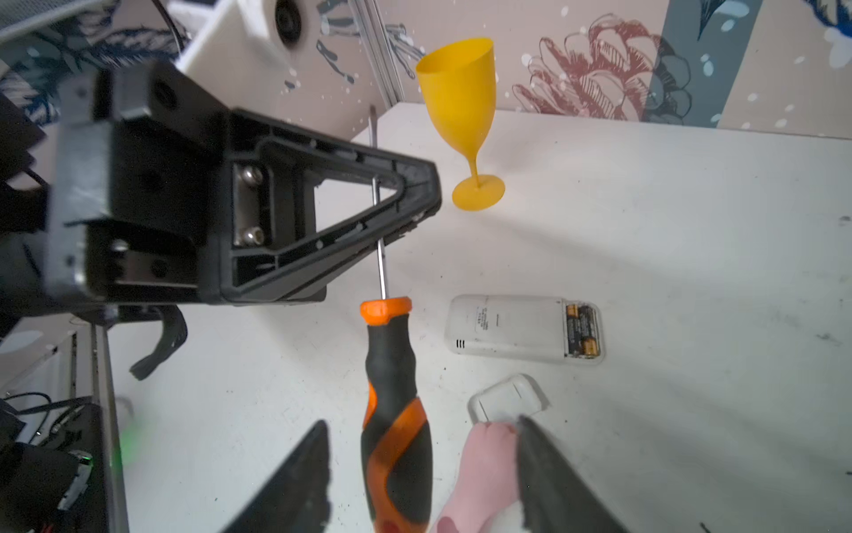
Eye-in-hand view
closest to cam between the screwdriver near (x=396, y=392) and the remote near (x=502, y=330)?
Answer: the screwdriver
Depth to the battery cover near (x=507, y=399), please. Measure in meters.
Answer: 0.248 meters
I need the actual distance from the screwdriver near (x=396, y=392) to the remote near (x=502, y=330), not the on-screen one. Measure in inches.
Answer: 7.3 inches
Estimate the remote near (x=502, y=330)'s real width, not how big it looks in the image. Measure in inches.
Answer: 2.2 inches
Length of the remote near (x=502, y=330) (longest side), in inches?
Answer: 5.3 inches
